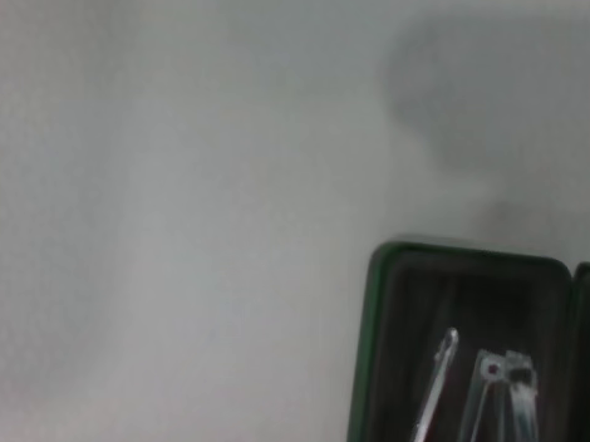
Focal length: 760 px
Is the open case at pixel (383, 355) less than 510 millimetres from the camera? yes
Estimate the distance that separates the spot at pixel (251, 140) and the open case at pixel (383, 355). 83 millimetres
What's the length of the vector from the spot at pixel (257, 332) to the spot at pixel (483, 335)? 74 millimetres
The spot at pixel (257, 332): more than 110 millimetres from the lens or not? yes
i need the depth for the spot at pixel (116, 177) 244 millimetres
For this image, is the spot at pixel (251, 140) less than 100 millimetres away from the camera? no
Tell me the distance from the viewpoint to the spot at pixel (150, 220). 246 millimetres
